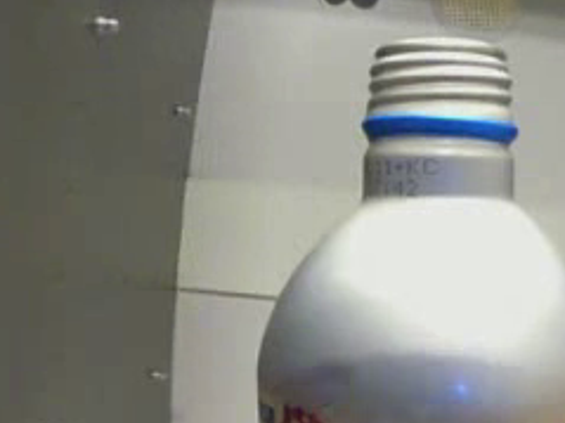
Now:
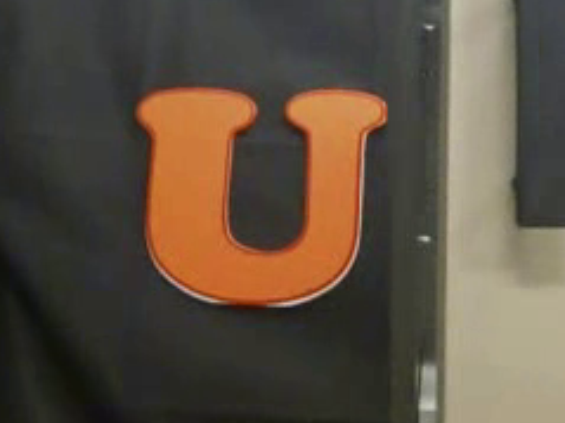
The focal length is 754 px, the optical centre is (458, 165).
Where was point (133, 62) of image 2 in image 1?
out of view
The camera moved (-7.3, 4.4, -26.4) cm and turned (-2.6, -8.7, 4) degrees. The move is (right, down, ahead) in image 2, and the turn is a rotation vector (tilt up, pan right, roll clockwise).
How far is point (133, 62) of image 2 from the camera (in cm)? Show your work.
Match in image 1: out of view, so can't triangulate
Estimated depth ≈ 88.7 cm
